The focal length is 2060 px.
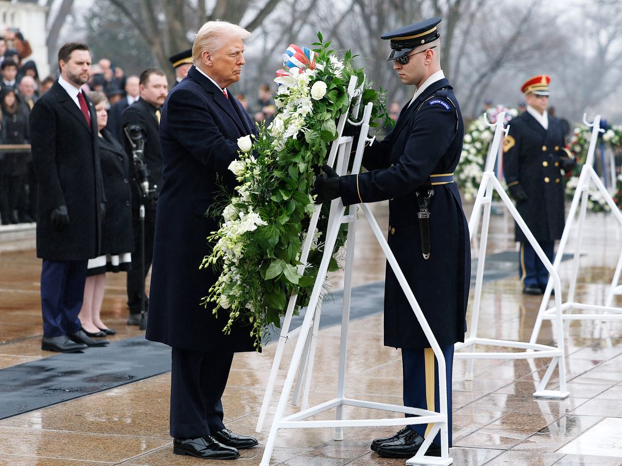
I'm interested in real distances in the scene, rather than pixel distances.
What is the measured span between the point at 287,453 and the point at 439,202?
1388 mm

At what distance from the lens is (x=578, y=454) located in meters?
9.64

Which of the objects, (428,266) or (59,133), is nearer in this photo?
(428,266)

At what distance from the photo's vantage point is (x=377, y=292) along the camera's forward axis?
20.6m

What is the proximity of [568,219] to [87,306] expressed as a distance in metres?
3.68

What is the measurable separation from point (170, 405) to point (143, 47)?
227ft

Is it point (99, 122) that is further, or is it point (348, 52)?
point (99, 122)

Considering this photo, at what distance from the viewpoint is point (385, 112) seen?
31.9 ft

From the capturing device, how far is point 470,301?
1936 centimetres

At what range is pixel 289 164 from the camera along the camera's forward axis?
8820 mm

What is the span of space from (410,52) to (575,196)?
5838 millimetres

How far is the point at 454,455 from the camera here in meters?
9.72

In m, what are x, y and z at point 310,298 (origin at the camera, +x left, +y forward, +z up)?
(0.00, 9.35, -0.30)

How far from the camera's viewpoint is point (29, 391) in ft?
39.2

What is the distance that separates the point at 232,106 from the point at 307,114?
3.72 ft

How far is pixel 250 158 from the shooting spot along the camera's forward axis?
8953 mm

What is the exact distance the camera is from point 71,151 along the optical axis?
14367 mm

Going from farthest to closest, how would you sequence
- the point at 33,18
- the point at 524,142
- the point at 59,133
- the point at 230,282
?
the point at 33,18
the point at 524,142
the point at 59,133
the point at 230,282

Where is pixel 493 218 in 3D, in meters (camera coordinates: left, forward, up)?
(-3.59, 40.44, 0.29)

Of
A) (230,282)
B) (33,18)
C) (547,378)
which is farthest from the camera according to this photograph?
(33,18)

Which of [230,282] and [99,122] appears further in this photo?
[99,122]

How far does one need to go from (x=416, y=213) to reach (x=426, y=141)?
0.50 metres

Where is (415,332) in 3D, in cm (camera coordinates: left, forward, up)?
(-49, 962, -47)
